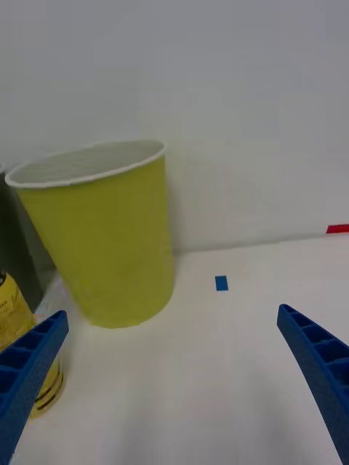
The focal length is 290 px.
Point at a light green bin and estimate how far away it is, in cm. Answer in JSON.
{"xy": [109, 232], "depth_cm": 32.5}
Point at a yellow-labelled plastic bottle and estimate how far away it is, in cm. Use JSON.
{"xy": [11, 314], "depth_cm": 26.1}
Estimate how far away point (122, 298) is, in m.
0.382
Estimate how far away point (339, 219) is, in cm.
53.2
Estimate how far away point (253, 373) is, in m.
0.322
